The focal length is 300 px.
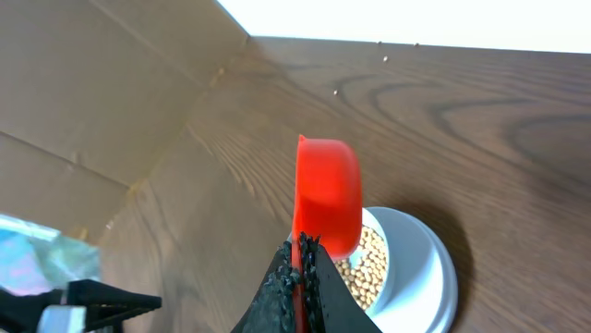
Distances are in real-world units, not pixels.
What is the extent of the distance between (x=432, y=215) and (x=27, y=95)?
2.984 feet

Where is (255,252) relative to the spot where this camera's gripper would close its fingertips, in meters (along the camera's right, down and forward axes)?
(-0.058, 0.103, 0.373)

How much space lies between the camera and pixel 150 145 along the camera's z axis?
0.902m

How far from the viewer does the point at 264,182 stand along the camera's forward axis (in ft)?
1.765

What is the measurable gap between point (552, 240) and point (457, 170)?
106 mm

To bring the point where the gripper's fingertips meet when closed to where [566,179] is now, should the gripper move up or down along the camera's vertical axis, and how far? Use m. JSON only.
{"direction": "up", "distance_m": 0.021}

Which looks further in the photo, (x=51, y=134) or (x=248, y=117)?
(x=51, y=134)

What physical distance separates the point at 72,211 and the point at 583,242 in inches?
41.96

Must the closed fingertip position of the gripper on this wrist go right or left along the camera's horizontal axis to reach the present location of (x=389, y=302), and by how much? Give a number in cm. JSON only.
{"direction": "right", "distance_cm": 8.8}

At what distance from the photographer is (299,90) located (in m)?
0.609

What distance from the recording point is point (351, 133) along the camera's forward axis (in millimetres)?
462

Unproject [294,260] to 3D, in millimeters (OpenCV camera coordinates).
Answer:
(0, 28, 87)

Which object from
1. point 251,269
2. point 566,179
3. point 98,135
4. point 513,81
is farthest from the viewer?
point 98,135

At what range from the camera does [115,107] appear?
0.820 metres

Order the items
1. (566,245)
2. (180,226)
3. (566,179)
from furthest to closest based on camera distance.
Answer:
1. (180,226)
2. (566,179)
3. (566,245)

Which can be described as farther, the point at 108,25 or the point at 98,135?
the point at 98,135

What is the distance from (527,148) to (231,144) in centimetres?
53.4

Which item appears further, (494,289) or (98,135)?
(98,135)

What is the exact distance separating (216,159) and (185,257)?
221mm

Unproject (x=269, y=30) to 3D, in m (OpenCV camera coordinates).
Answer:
(-0.062, -0.355, 0.794)

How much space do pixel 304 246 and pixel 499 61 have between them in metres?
0.400

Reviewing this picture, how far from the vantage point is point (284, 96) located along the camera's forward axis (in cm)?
63.3

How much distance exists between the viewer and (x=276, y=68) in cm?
71.6

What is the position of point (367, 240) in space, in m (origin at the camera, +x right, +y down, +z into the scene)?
(0.077, 0.077, 0.307)

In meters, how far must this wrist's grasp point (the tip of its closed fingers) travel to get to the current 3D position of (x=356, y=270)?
0.225

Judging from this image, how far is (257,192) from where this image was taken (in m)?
0.537

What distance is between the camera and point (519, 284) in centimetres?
25.4
